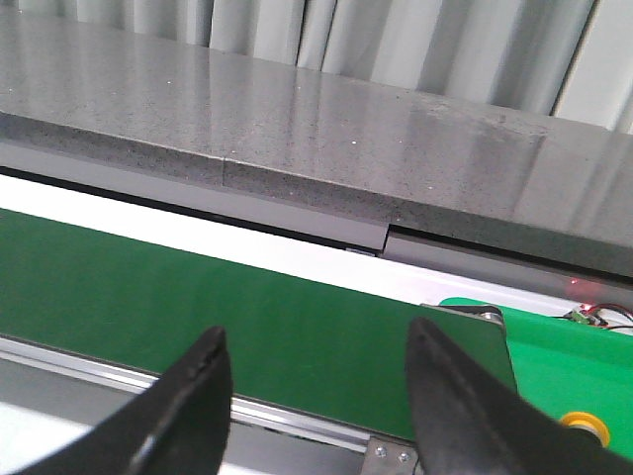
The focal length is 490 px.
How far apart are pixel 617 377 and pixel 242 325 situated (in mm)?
398

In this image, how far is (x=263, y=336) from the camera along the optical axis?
0.387m

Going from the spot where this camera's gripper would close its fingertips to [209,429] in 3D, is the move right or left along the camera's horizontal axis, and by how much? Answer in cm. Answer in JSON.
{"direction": "left", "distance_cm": 1.8}

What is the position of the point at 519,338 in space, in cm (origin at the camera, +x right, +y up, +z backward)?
(22.3, -12.2, -53.1)

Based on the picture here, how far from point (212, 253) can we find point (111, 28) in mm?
815

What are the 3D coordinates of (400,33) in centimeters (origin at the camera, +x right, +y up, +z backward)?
(19.4, 43.2, -109.8)

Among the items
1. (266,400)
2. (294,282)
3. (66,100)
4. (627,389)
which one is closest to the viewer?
(266,400)

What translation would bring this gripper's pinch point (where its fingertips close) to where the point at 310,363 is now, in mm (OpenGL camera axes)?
(-5, -72, -254)

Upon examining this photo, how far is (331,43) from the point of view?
110.0 centimetres

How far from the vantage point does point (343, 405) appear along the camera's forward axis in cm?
34.1

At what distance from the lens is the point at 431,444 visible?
0.247ft

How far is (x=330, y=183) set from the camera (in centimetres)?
60.0

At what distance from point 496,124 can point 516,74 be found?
21.6 cm

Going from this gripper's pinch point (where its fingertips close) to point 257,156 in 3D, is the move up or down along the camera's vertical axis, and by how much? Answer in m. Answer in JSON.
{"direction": "up", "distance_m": 0.122}

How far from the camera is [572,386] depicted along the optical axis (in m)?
0.488

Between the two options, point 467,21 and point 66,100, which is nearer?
point 66,100

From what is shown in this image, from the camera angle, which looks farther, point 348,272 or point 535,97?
point 535,97

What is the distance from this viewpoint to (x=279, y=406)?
334 mm

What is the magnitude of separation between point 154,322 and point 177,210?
0.297 metres

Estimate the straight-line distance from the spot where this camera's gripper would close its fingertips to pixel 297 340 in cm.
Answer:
28.0

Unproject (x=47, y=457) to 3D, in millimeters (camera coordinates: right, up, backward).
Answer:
(-35, -30, -64)

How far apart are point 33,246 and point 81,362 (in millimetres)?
147

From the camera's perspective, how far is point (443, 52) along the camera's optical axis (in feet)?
3.618

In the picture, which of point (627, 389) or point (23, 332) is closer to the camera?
point (23, 332)

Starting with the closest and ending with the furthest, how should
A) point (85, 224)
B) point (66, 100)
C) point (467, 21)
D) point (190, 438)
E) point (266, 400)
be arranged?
point (190, 438) < point (266, 400) < point (85, 224) < point (66, 100) < point (467, 21)

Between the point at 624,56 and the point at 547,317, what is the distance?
75.0 cm

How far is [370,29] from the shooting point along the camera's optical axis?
3.652ft
